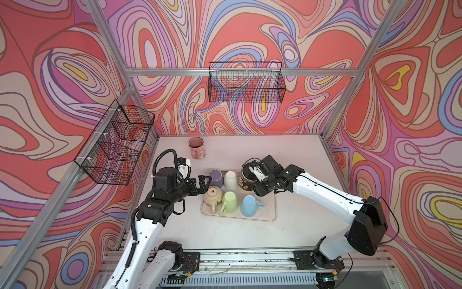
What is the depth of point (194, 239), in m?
0.855
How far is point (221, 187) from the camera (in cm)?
97.4
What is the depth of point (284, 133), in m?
1.274
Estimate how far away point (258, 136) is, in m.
1.247
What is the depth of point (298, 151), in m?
1.147
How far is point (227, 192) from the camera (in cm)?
84.8
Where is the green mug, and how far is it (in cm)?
(230, 204), 82.5 cm
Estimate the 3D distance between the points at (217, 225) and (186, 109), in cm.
71.1
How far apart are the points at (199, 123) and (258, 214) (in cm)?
69.8
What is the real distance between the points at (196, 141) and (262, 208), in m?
0.529
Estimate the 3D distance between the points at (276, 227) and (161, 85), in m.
0.967
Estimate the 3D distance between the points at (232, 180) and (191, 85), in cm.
57.5
